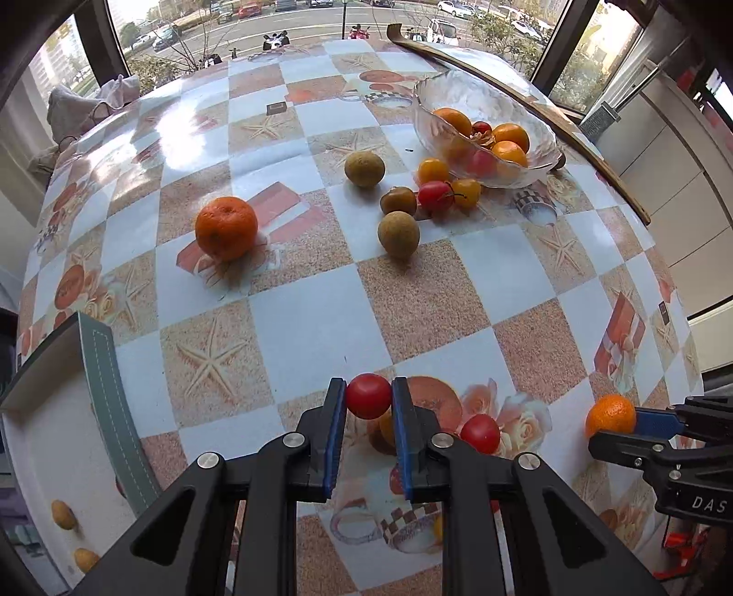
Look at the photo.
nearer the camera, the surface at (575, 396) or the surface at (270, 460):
The surface at (270, 460)
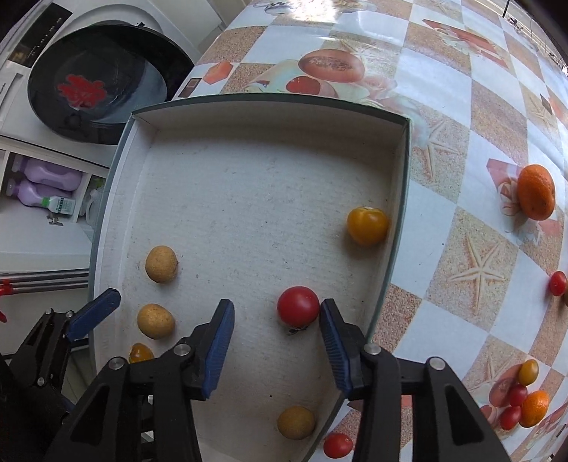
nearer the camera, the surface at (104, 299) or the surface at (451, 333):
The surface at (451, 333)
